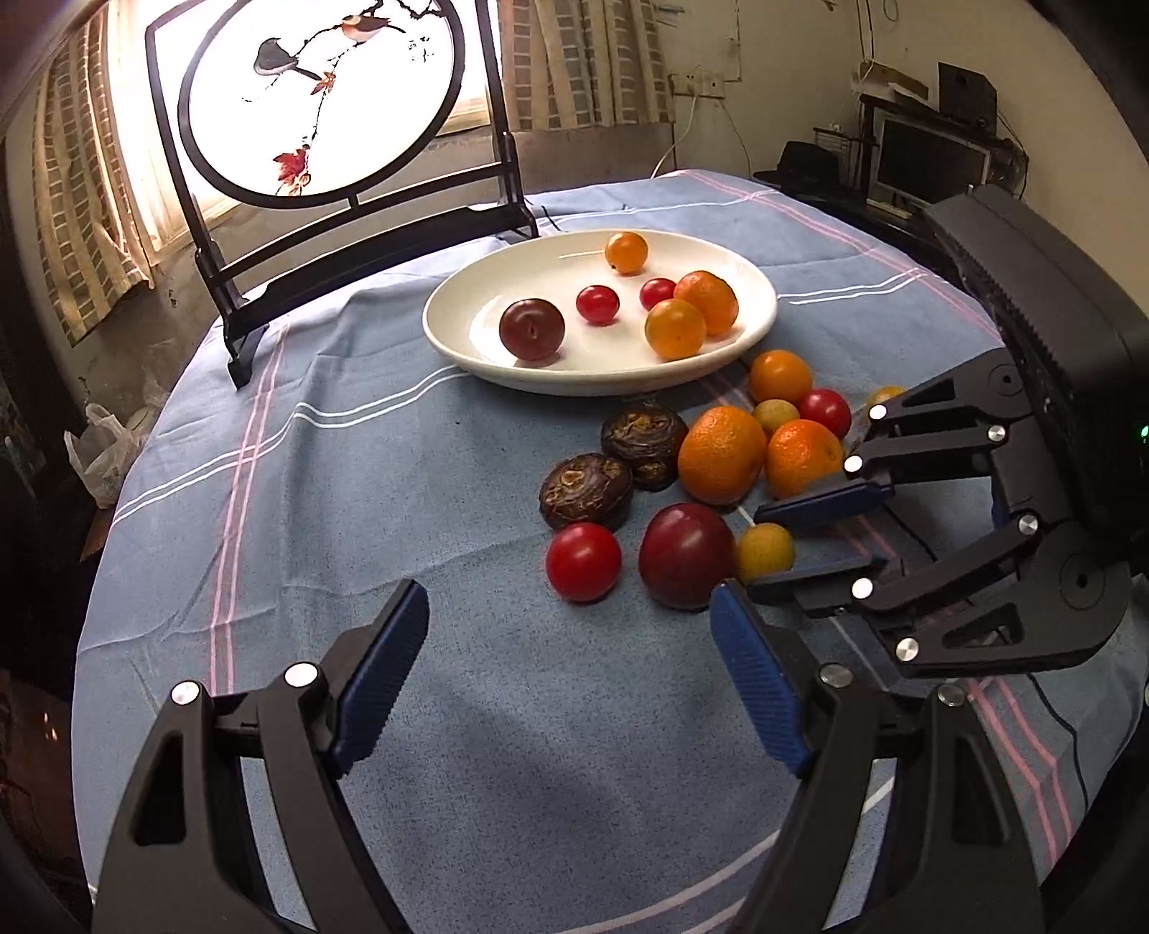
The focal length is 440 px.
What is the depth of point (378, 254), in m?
0.402
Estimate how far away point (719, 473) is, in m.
0.176
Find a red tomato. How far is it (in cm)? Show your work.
Location: (584, 561)
Edge pixels: (583, 521), (583, 604)
Apparent span = 604 - 521 = 83 px
True span ~ 3.2 cm
Depth = focal length * true span / apparent span = 440 * 3.2 / 83 = 17.0 cm
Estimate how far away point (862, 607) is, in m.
0.114
